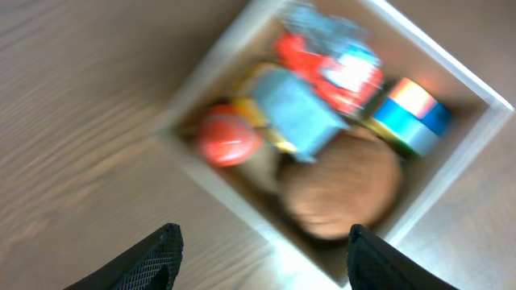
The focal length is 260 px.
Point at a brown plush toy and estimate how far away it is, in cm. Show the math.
Position in the image: (339, 189)
Edges: (321, 151), (367, 224)
Span in pixels = √((367 - 321)² + (224 - 151)²) = 86 px
Physical span ≈ 7.4 cm
Depth = focal length × physical span / span in pixels = 260 × 7.4 / 86 = 22.4 cm
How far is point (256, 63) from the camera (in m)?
0.244
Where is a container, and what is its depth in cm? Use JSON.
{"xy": [416, 60], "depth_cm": 22.9}
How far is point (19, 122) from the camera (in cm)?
30.5
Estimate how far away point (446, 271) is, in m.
0.285
